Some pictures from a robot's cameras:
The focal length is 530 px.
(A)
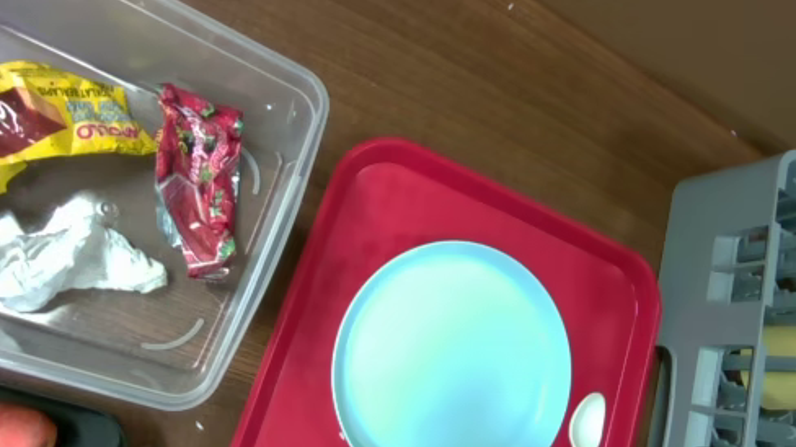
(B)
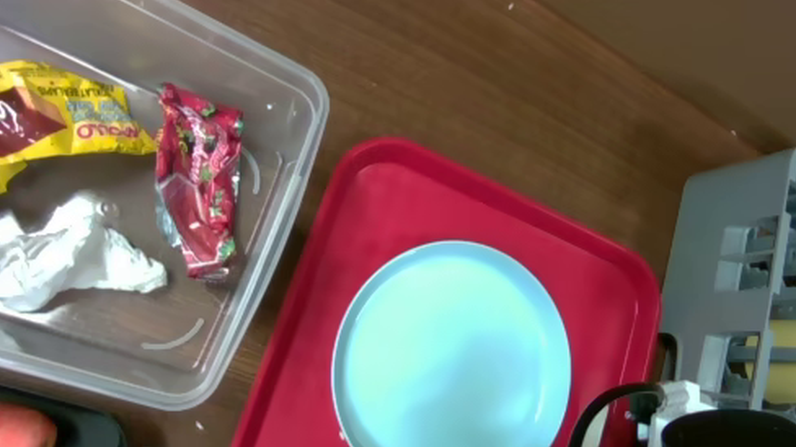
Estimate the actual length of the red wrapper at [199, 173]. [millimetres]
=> 109
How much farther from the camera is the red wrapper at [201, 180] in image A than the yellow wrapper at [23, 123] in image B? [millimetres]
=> 58
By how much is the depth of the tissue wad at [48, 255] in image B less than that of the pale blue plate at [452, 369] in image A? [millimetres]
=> 98
